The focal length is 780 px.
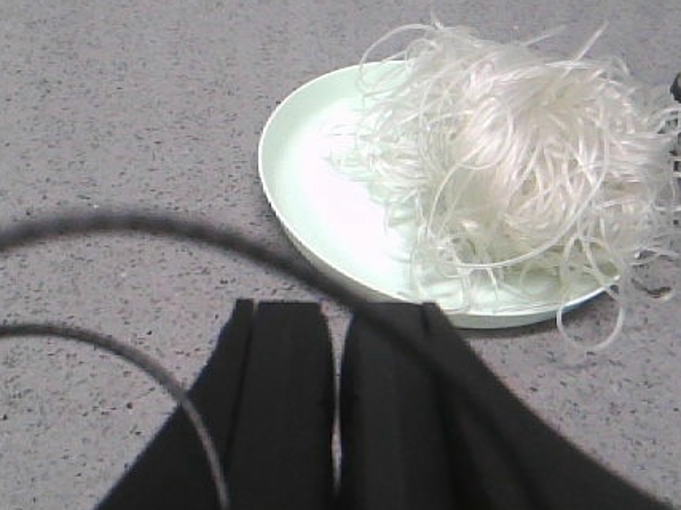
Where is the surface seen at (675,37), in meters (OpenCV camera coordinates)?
(0.232, -0.150, 0.532)

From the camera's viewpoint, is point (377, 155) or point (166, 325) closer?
point (166, 325)

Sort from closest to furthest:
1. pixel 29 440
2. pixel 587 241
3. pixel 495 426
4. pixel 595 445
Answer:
pixel 495 426, pixel 29 440, pixel 595 445, pixel 587 241

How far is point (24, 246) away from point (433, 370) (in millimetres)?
278

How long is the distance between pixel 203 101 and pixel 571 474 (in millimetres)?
372

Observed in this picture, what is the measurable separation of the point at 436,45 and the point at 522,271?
0.378 feet

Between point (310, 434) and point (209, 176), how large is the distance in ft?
0.99

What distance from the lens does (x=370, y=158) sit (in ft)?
1.30

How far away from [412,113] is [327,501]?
0.32 metres

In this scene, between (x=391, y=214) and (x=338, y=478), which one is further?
(x=391, y=214)

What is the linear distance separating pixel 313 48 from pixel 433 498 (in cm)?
41.6

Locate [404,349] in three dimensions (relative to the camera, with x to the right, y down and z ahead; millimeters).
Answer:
(8, 12, 104)

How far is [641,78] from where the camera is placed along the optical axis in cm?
48.6

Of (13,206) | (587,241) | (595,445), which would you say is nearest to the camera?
(595,445)

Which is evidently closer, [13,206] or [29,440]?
[29,440]

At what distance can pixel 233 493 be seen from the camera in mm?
80

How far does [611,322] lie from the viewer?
338 millimetres

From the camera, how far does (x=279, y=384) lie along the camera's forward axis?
9.6 cm

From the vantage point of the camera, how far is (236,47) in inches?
18.24

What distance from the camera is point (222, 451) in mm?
84

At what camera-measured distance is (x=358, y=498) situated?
85 mm

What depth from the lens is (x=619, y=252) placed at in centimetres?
32.8

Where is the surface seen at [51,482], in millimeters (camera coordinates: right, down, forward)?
(-94, 73, 265)
